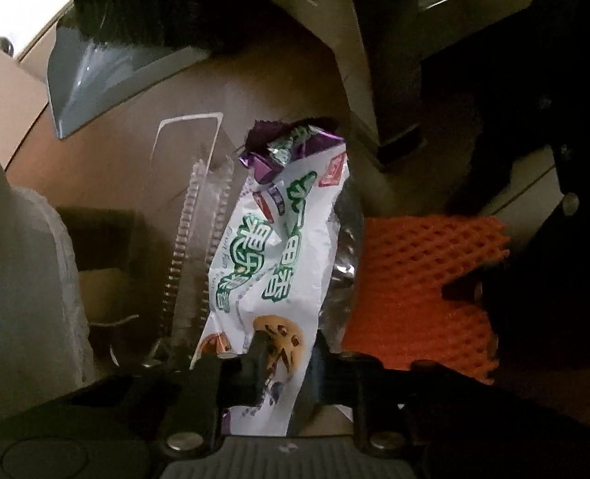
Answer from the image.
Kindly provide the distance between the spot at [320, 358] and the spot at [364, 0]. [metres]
0.121m

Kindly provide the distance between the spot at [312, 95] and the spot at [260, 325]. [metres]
0.180m

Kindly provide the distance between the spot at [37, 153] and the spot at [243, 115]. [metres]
0.336m

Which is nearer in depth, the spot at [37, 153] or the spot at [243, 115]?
the spot at [243, 115]

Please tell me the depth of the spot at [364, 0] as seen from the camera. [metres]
0.096m

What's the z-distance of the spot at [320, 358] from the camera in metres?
0.105m

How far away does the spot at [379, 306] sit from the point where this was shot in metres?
0.180m

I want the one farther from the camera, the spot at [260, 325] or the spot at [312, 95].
the spot at [312, 95]

